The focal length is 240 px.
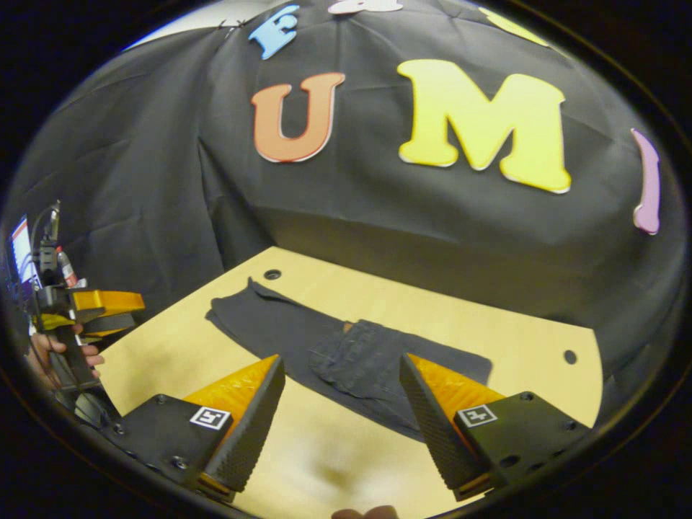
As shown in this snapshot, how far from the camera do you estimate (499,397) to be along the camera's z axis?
7.4 cm

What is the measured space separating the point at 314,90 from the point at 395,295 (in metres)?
0.67

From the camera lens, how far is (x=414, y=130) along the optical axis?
40.9 cm

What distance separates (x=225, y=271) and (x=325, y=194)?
65.2 centimetres

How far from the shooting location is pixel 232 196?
734 millimetres

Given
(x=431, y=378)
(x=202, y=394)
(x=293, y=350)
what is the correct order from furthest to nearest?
(x=293, y=350) > (x=431, y=378) > (x=202, y=394)

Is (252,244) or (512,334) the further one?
(252,244)

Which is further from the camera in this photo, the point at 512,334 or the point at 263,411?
the point at 512,334

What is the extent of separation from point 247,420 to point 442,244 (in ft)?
1.67

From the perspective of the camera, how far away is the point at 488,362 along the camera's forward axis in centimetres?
34.6

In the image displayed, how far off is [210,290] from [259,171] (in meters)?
0.45

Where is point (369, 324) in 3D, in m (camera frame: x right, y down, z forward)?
(0.046, 0.142, 0.435)

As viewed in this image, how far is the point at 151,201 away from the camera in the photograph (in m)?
0.71

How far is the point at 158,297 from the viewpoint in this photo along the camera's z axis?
0.78m

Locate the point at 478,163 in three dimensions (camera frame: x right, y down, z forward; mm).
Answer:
(263, -218, 370)

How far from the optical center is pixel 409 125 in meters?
0.41

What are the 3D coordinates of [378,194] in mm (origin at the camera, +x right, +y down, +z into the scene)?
(76, -175, 526)

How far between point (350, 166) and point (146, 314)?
1062mm

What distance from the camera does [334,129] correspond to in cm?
50.8

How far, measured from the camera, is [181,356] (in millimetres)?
371

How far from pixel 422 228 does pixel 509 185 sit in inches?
8.98

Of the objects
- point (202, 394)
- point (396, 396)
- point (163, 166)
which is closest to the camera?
point (202, 394)

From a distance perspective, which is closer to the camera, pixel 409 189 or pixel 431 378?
pixel 431 378
